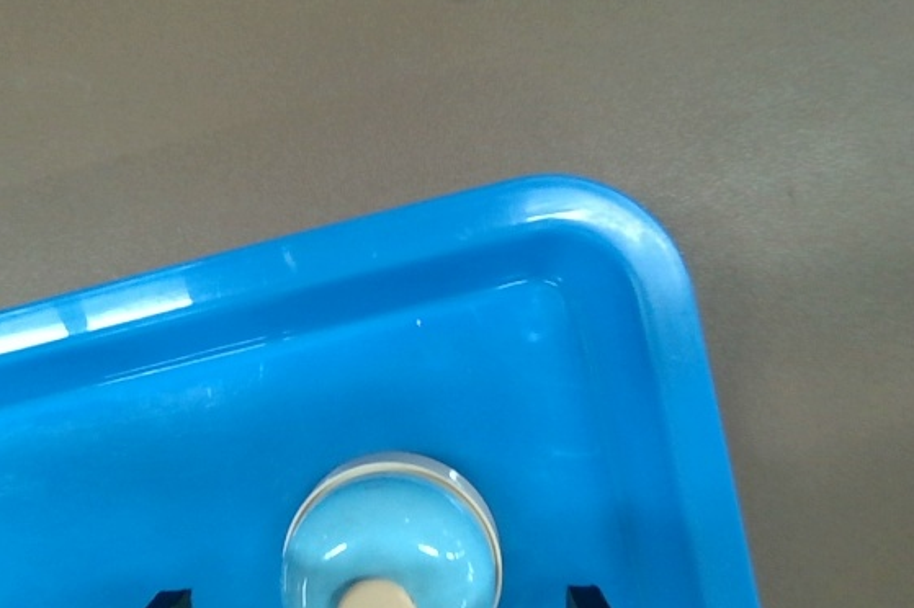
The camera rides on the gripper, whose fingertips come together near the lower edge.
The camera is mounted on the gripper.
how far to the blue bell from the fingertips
1.5 cm
